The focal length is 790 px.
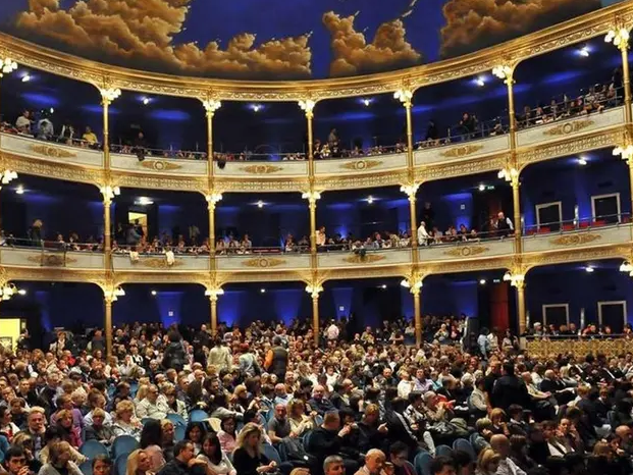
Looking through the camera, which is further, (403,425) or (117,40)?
(117,40)

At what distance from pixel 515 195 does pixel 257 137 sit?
513 inches

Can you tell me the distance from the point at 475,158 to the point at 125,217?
1511cm

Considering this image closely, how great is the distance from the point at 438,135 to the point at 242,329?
1218cm

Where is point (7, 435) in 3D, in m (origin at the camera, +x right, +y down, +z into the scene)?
(-4.06, 2.61, 10.27)

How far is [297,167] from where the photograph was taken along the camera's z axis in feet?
109

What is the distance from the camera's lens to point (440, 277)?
111ft

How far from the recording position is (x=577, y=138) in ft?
91.7

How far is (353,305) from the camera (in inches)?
1447

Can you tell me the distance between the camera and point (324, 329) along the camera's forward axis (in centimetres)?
3433

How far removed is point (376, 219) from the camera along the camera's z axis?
120 ft

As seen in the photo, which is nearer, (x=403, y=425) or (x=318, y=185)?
(x=403, y=425)

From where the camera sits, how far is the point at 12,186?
29.5 metres

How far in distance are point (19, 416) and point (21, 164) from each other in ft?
59.2

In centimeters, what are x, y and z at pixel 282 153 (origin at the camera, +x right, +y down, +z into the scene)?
(-155, -387, 3632)

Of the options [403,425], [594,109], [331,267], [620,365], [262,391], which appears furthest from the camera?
[331,267]

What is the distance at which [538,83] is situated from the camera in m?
32.2

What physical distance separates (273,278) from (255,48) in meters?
10.1

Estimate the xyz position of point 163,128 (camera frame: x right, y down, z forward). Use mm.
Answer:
(-6917, -4911, 35539)

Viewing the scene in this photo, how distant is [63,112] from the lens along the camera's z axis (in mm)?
32682

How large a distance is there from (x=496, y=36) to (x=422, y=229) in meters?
8.03

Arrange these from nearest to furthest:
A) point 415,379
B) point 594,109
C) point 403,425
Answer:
point 403,425 → point 415,379 → point 594,109

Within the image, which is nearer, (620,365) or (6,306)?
(620,365)
